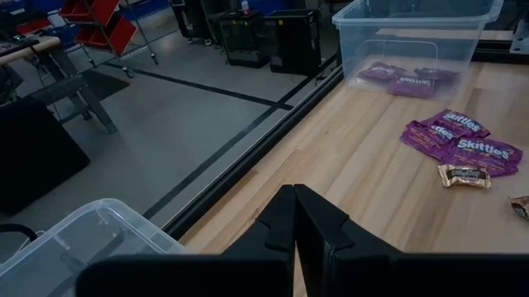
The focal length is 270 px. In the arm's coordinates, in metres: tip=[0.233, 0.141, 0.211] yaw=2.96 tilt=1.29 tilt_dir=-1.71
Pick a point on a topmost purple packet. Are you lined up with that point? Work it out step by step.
Topmost purple packet: at (449, 119)
Spot straight below the gripper: below the picture
Offset right in the picture ~ 0.260 m
Offset up in the picture ~ 0.298 m
Picture right, in the arm's axes = (cos(yaw), sin(yaw)) = (cos(2.96), sin(2.96)) = (-0.984, 0.181)
Picture up, in the arm's axes = (-sin(yaw), cos(yaw)) = (-0.181, -0.984)
Move = offset right * picture right + offset up * picture up = 0.260 * (-0.984, 0.181) + 0.298 * (-0.181, -0.984) = (-0.310, -0.246) m
Target = tip + move = (0.233, 0.141) + (-0.310, -0.246) = (-0.077, -0.105) m
Distance to move = sqrt((-0.310)**2 + (-0.246)**2) = 0.396 m
Lined up (within 0.02 m)? 0.396 >= 0.02, so no
